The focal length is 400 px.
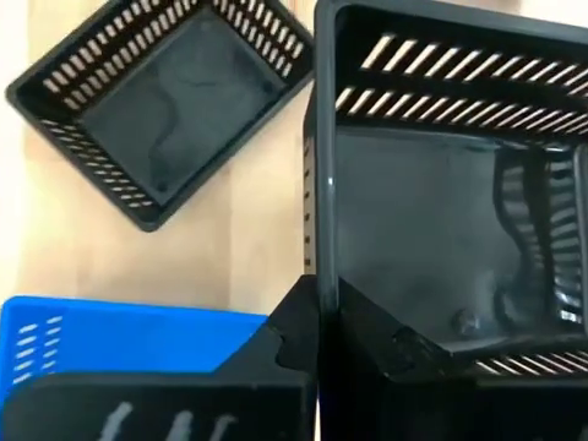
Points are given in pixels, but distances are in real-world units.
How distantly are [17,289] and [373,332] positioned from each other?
263mm

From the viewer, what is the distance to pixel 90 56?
23.4 cm

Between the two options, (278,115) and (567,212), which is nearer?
(567,212)

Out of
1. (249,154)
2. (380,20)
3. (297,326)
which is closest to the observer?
(297,326)

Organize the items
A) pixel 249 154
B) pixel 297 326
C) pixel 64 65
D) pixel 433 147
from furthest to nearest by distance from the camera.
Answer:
pixel 249 154, pixel 64 65, pixel 433 147, pixel 297 326

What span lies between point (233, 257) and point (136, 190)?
0.257 feet

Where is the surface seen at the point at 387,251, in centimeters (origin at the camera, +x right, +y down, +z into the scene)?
(4.0, 1.3, 17.2)

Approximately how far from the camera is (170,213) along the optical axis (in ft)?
0.724

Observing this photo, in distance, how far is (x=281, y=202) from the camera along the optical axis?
28.2 cm

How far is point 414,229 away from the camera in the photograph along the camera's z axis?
0.176 meters

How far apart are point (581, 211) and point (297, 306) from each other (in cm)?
18.6

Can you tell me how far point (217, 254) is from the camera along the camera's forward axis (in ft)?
0.893

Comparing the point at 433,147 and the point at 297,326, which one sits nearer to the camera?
the point at 297,326

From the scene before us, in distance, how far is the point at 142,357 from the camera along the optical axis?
24.0 cm

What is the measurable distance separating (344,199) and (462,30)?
74 millimetres

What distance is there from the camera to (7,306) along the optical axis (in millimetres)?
188

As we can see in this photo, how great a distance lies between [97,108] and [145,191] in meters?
0.065

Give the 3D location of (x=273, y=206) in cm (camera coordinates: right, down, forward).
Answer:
(-1.5, -1.0, 28.0)

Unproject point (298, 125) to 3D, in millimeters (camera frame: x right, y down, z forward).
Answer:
(3, -68, 286)

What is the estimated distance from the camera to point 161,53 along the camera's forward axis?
0.889 feet

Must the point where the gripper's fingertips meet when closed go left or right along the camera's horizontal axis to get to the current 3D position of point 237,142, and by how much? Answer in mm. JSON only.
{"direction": "left", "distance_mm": 40}

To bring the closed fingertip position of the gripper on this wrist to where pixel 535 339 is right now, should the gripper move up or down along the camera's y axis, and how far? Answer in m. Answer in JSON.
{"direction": "down", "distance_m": 0.037}

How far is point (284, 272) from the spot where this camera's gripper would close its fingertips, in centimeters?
17.2

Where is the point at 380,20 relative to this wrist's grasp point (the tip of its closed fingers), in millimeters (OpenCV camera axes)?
(18, -75, 3)

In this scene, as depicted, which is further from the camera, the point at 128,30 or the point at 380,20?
the point at 128,30

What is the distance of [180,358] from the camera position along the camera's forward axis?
0.789ft

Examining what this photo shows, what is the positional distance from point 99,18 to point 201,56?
7.1 cm
